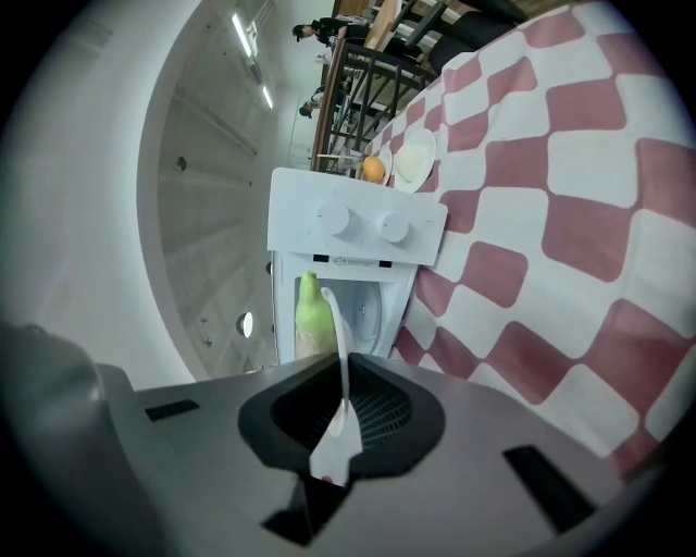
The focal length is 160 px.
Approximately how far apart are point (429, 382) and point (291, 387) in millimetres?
64

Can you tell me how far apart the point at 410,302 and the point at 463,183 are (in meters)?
0.232

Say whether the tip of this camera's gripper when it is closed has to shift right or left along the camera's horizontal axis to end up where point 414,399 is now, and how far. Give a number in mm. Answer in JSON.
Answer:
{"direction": "right", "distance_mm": 34}

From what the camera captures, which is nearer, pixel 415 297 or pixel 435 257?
pixel 435 257

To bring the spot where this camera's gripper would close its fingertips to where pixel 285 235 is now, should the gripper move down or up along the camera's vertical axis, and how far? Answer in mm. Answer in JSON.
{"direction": "up", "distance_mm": 100}

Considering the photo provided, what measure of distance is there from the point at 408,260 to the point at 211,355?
13.498ft

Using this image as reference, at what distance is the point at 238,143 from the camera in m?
2.678

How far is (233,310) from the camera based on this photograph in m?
3.582

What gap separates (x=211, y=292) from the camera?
2761mm

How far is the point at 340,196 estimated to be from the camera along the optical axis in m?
0.177

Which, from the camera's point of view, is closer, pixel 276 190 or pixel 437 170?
pixel 276 190

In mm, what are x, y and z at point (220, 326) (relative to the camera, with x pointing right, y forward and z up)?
(-2871, 3031, -1146)

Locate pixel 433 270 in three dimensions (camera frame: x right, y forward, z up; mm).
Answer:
(144, 261, 9)

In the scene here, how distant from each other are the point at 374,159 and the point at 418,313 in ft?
1.499

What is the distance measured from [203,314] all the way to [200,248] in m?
1.265

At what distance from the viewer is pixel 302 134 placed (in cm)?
380.1

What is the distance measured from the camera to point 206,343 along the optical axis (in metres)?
2.488

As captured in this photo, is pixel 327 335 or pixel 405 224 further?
pixel 405 224

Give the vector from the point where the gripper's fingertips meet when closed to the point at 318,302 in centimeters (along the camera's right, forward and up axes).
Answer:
(-1.5, 0.6, 3.4)

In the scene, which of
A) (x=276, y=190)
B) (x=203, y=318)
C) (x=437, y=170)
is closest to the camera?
(x=276, y=190)

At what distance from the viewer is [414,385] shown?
65 millimetres

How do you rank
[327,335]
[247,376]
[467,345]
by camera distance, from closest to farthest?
[247,376] < [327,335] < [467,345]

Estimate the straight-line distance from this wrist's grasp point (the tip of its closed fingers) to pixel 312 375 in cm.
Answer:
3.3

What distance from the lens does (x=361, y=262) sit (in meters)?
0.251

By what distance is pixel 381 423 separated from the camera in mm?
70

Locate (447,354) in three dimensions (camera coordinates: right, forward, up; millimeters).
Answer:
(150, 214, -120)

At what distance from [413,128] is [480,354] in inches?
18.62
